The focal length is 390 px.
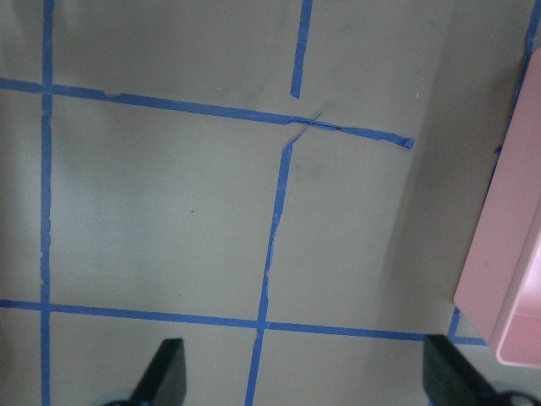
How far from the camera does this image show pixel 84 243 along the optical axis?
419mm

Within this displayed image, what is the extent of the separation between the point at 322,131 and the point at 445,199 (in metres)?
0.160

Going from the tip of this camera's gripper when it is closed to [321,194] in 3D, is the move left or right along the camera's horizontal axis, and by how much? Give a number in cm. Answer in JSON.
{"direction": "right", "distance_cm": 4.2}

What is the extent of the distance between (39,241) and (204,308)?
19.0 cm

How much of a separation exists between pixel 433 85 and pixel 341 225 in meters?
0.175

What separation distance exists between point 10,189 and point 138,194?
0.421 feet

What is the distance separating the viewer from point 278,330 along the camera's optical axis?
46.0 cm

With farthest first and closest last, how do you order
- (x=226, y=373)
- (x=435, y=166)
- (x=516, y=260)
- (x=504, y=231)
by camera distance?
(x=226, y=373), (x=435, y=166), (x=504, y=231), (x=516, y=260)

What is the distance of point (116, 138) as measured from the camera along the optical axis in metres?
0.397

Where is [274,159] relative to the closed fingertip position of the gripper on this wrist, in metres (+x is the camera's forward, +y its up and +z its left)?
(0.253, 0.105, 0.009)

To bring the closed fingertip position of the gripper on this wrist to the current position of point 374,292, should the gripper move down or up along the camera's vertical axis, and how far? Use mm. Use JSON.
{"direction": "down", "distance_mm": 45}

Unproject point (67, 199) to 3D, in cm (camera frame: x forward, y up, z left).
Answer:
(40.7, 0.5, 21.2)

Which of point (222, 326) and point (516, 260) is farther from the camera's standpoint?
point (222, 326)

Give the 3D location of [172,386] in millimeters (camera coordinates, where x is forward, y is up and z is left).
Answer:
(128, -60, 33)

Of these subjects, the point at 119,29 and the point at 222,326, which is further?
the point at 222,326

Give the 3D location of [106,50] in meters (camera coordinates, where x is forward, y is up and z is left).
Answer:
(0.377, 0.148, 0.159)

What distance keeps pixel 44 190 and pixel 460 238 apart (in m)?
0.457

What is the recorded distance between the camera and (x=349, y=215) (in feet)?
1.424

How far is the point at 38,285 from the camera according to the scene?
42.6 centimetres

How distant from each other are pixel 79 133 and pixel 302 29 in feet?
0.801

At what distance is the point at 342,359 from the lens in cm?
47.5

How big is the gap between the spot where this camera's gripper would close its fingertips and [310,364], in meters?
0.344

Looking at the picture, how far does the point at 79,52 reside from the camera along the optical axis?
1.232 ft

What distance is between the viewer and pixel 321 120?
408 mm

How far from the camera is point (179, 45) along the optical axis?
0.381m

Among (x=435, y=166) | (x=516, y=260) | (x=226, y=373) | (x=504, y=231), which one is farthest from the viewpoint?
(x=226, y=373)

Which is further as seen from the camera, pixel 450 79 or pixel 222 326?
pixel 222 326
